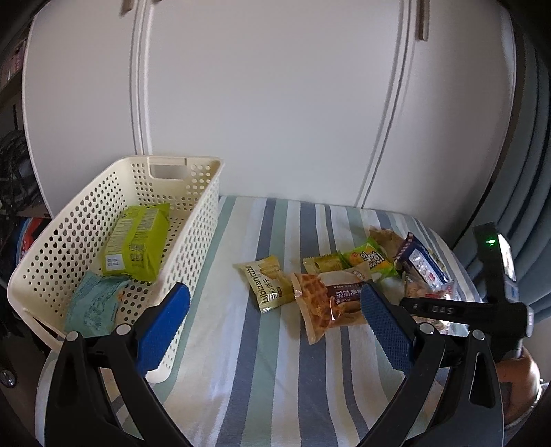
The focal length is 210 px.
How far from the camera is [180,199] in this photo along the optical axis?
0.309 metres

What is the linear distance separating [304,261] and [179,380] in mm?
203

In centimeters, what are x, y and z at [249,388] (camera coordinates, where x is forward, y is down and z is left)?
(15.2, 14.8, 2.2)

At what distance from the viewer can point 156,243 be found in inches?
9.80

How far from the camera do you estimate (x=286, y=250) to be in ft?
0.982

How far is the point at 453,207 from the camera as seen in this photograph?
409 millimetres

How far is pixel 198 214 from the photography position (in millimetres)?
193

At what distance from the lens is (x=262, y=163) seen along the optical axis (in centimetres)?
35.2

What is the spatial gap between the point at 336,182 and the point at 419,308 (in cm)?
27.6

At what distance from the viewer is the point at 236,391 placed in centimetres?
14.8

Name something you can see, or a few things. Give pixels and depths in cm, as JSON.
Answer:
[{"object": "small yellow-green snack packet", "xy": [268, 282], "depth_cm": 24.0}]

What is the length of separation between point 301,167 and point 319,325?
260mm

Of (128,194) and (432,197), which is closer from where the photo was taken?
(128,194)

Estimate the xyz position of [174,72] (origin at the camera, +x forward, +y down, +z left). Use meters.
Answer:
(0.238, -0.238, 0.153)

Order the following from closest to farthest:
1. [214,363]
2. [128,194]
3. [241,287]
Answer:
[214,363]
[241,287]
[128,194]

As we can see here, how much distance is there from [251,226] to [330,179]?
0.556ft

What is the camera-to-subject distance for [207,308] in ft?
0.699

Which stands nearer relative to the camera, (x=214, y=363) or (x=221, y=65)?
(x=214, y=363)
